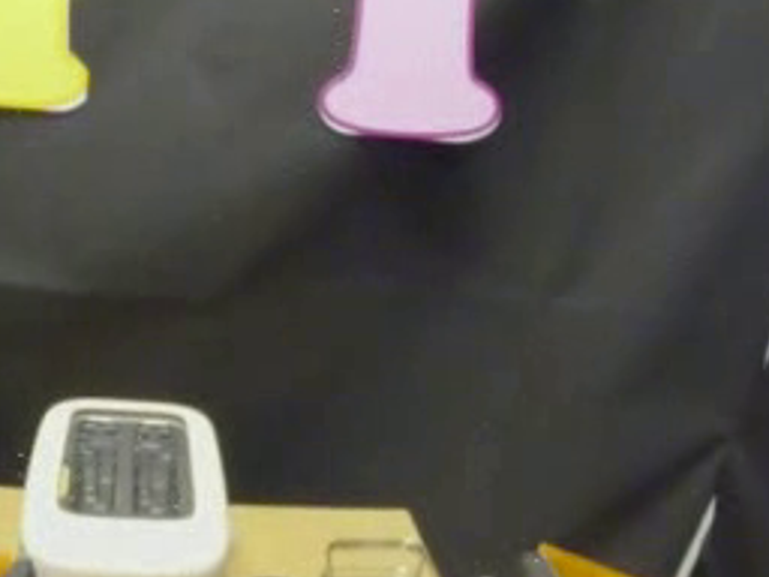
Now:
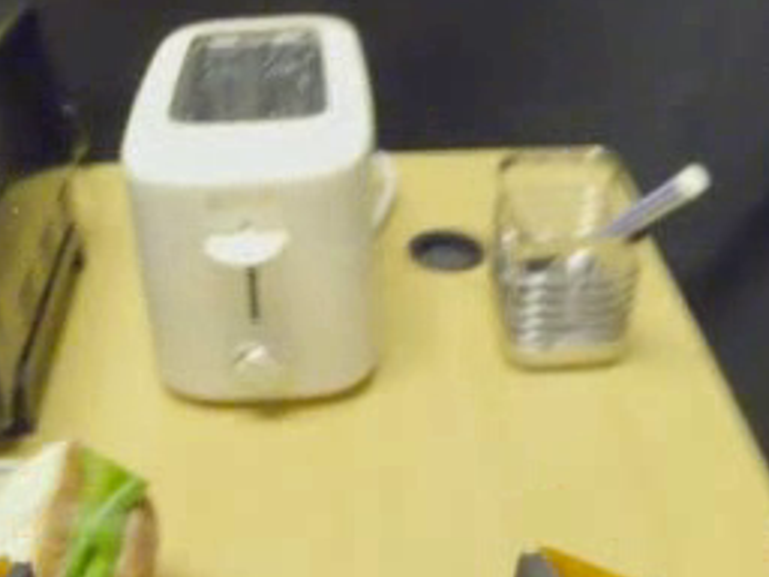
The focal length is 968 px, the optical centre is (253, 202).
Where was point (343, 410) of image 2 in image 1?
out of view
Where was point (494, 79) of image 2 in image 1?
[321, 437]
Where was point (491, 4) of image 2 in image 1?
[329, 372]
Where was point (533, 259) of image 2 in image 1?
out of view
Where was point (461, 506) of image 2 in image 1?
out of view
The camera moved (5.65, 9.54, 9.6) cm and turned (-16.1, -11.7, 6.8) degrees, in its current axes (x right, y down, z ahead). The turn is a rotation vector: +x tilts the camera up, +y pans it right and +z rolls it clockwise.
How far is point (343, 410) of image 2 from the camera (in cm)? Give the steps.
Same point in image 1: out of view, so can't triangulate
Estimated depth ≈ 49.4 cm
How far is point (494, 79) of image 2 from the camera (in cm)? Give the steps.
Same point in image 1: (321, 437)
Lens distortion: too large to triangulate
Estimated depth ≈ 81.0 cm
